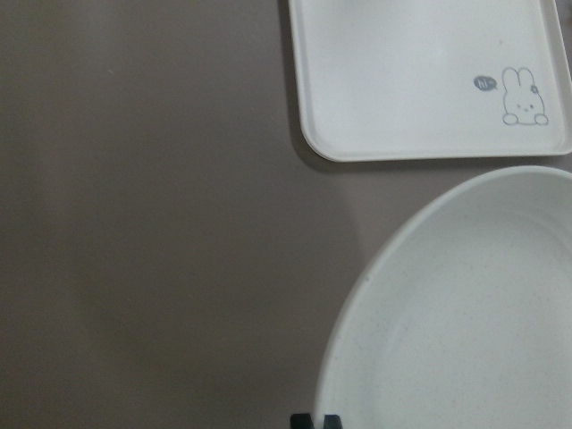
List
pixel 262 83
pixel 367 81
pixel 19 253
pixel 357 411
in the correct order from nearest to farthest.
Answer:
1. pixel 357 411
2. pixel 19 253
3. pixel 262 83
4. pixel 367 81

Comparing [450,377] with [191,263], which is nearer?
[450,377]

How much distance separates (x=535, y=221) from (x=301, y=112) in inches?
7.71

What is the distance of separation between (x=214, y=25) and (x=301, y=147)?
120 millimetres

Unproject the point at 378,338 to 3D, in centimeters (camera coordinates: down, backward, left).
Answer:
(5.4, -18.5, -4.1)

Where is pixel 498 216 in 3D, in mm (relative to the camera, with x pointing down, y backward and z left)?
(0, -200, -102)

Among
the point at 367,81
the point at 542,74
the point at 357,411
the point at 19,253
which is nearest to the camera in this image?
the point at 357,411

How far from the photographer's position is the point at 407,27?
391mm

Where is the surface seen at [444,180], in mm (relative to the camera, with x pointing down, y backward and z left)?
(-33, -377, -144)

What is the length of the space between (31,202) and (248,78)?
18.3cm

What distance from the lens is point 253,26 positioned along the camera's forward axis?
34.5 centimetres

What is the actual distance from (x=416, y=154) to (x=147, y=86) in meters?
0.23

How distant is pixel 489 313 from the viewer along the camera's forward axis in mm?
201

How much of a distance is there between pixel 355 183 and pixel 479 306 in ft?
0.56

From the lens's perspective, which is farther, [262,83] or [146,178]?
[262,83]

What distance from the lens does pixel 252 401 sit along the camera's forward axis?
29.8cm

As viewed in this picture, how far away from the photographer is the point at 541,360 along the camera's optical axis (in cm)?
21.0

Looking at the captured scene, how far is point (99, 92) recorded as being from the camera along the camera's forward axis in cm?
30.1

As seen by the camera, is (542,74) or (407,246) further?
(542,74)

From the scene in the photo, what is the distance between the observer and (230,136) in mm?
325

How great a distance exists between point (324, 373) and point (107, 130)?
22.9 centimetres

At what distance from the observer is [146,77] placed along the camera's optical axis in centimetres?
31.2

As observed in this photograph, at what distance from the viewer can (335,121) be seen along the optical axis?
1.155 ft
